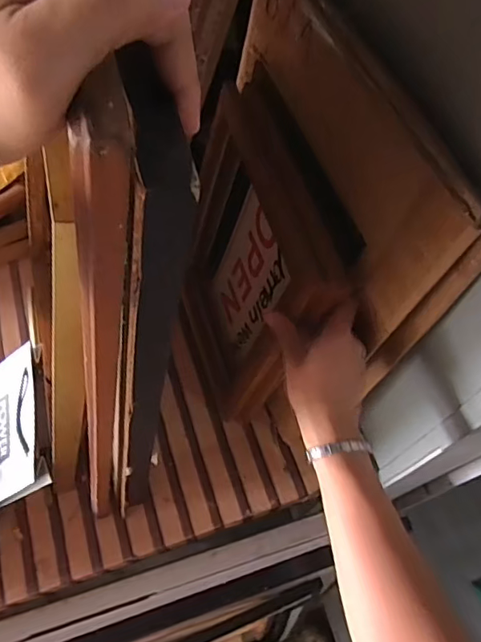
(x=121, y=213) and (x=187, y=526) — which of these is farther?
(x=187, y=526)

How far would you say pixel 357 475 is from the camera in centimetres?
42.4

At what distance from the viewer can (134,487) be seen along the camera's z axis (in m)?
0.690

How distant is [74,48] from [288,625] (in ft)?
4.150

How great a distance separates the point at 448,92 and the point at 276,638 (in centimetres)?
121.5

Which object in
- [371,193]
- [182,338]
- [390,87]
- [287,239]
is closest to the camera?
[390,87]

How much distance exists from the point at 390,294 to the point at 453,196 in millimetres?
112

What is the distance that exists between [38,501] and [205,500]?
22.3 centimetres

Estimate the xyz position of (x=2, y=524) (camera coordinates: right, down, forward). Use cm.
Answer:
(-31.4, 26.7, 66.8)

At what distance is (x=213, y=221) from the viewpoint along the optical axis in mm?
746

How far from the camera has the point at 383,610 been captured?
1.259 feet

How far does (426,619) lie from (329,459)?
13.2 cm

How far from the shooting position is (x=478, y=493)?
1.405 metres

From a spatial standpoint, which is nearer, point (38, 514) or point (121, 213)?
point (121, 213)

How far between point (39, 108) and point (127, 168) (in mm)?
30

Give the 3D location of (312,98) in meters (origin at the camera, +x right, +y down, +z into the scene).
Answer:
(0.070, -0.216, 0.492)

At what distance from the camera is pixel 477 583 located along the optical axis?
1.336 m

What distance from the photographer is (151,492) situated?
0.690 meters

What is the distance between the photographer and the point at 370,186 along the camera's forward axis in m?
0.435

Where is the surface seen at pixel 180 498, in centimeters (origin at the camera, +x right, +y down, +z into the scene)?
(-8.2, 24.4, 69.8)

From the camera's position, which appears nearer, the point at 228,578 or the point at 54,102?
the point at 54,102

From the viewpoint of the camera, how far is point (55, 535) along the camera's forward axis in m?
0.670

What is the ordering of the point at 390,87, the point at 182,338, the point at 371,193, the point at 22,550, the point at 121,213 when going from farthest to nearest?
the point at 182,338
the point at 22,550
the point at 371,193
the point at 390,87
the point at 121,213
